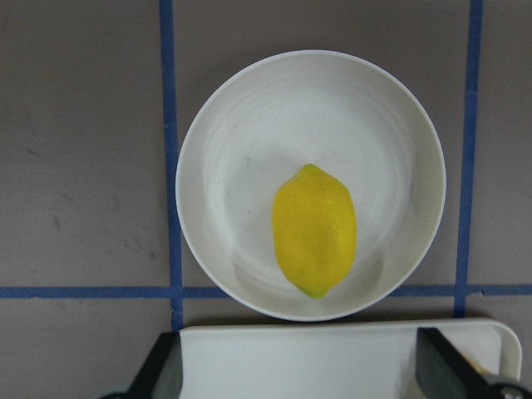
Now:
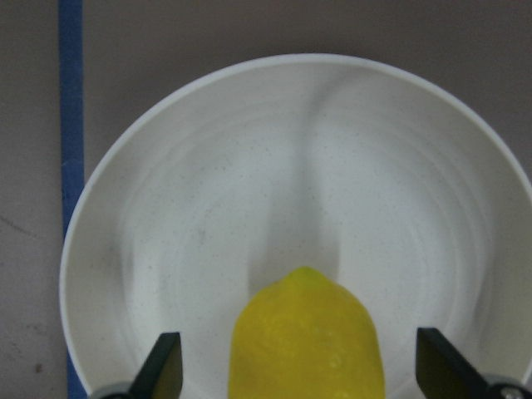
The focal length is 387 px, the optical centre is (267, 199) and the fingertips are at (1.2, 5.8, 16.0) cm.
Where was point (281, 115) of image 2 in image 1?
[288, 86]
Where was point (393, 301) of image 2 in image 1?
[362, 191]
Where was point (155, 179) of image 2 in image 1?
[220, 129]
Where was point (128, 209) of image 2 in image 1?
[206, 147]
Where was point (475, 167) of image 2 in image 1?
[397, 106]
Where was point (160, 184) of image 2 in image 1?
[223, 131]
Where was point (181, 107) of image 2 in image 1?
[235, 85]
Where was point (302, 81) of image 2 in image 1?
[298, 66]
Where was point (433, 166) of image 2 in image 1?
[375, 108]
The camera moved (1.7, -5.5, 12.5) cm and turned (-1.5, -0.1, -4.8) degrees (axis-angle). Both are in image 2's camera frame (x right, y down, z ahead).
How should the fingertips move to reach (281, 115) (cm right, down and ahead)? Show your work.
Same point in image 1: (288, 86)
Lens distortion: small
With the camera's turn undone = (288, 86) rotated by (1.5, 0.1, 4.8) degrees = (299, 77)
Shift in y = 77 - 115 = -38 px
Pixels from centre = 77 - 199 = -122 px
Depth = (focal length * move down - pixels from centre * move ahead) / shift = (387 * (-5.5) - (-122) * 12.5) / (-38) = (-2128.5 - (-1525)) / (-38) = -603.5 / (-38) = 15.9 cm
Right of the camera = (x - centre x) * depth / focal length = (281 - 267) * 15.9 / 387 = 0.6 cm
Down from the camera = (y - centre y) * depth / focal length = (115 - 199) * 15.9 / 387 = -3.5 cm
Offset = (right, down, depth) - fingertips = (0.6, -3.5, 15.9) - (1.2, 5.8, 16.0) = (-0.6, -9.3, -0.1) cm
Would closing now pinch that exact spot? no
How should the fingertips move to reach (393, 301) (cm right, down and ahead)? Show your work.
Same point in image 1: (362, 191)
Lens distortion: small
With the camera's turn undone = (362, 191) rotated by (1.5, 0.1, 4.8) degrees = (364, 189)
Shift in y = 189 - 301 = -112 px
Pixels from centre = 189 - 199 = -10 px
Depth = (focal length * move down - pixels from centre * move ahead) / shift = (387 * (-5.5) - (-10) * 12.5) / (-112) = (-2128.5 - (-125)) / (-112) = -2003.5 / (-112) = 17.9 cm
Right of the camera = (x - centre x) * depth / focal length = (393 - 267) * 17.9 / 387 = 5.8 cm
Down from the camera = (y - centre y) * depth / focal length = (301 - 199) * 17.9 / 387 = 4.7 cm
Offset = (right, down, depth) - fingertips = (5.8, 4.7, 17.9) - (1.2, 5.8, 16.0) = (4.6, -1.1, 1.9) cm
Would closing now pinch that exact spot? no
